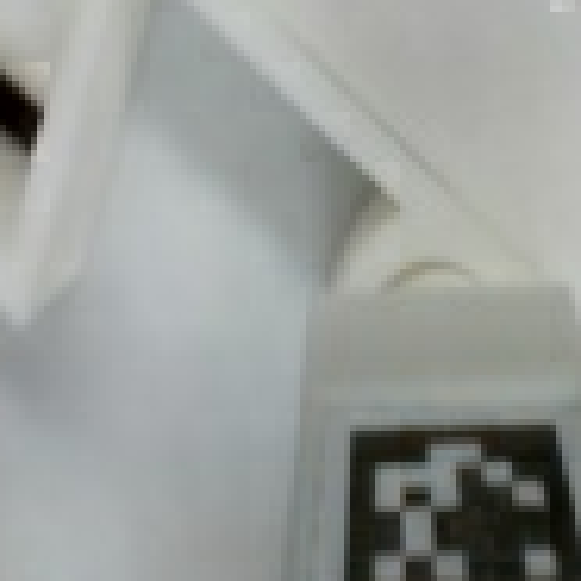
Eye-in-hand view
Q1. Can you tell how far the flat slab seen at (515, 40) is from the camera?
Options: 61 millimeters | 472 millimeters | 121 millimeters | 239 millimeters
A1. 121 millimeters

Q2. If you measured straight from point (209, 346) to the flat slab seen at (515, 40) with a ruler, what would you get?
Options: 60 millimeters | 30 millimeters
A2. 60 millimeters

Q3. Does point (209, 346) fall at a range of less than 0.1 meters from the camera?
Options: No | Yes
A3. No

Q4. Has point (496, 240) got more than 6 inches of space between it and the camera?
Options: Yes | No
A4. No

